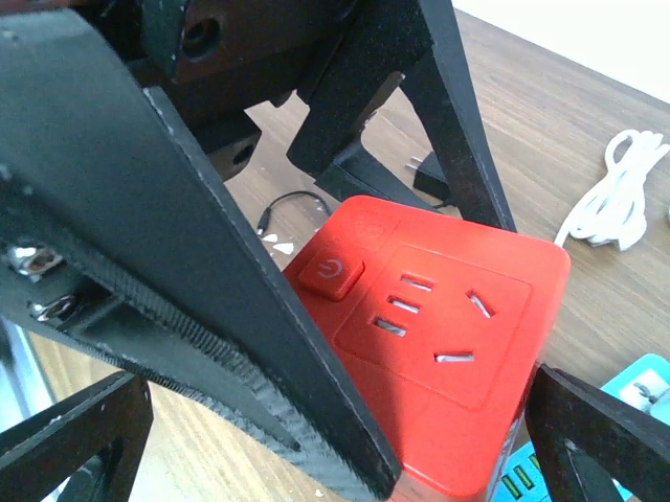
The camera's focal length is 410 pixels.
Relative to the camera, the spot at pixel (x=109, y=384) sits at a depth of 0.082 metres.
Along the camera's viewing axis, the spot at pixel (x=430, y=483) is 0.063 metres out.
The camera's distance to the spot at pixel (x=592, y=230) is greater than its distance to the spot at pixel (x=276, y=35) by 0.260 metres.
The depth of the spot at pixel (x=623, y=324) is 0.319 metres.
